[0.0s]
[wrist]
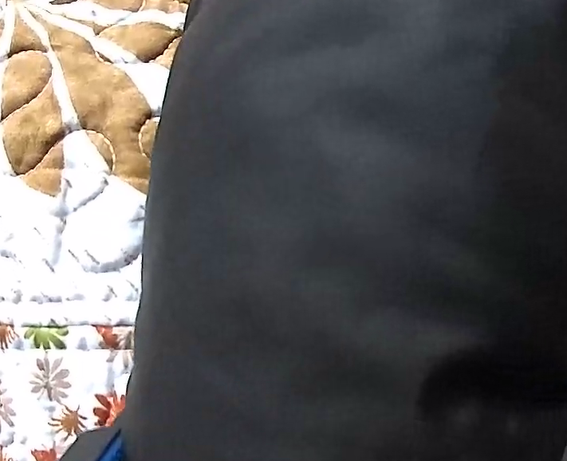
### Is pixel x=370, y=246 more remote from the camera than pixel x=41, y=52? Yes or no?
No.

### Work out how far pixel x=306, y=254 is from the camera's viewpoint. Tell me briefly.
Close to 8.0cm.

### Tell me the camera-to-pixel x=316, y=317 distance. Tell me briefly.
Approximately 7.8cm.

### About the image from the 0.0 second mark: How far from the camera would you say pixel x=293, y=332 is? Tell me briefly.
Close to 7.8cm.

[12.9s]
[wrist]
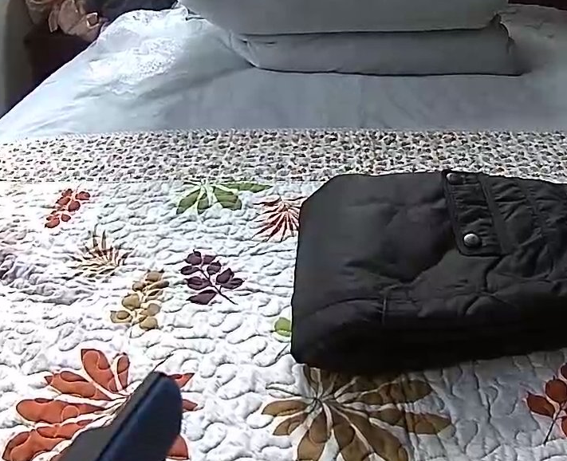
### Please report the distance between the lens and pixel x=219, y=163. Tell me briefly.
Close to 71.6cm.

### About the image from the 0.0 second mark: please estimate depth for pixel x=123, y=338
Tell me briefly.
It's about 11.7cm away.

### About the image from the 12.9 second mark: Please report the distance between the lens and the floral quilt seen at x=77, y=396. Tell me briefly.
38.4cm or so.

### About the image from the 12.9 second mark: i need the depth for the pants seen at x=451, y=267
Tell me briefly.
Estimated at 40.2cm.

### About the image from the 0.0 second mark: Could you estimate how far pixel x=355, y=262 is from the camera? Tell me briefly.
7.9cm, roughly.

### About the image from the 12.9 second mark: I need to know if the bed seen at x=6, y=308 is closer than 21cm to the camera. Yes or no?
No.

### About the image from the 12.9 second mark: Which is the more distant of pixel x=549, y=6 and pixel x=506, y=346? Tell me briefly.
Farther: pixel x=549, y=6

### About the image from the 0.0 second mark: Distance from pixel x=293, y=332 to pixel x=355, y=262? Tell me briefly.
1.5cm

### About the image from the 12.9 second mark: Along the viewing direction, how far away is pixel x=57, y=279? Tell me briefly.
51.0cm or so.

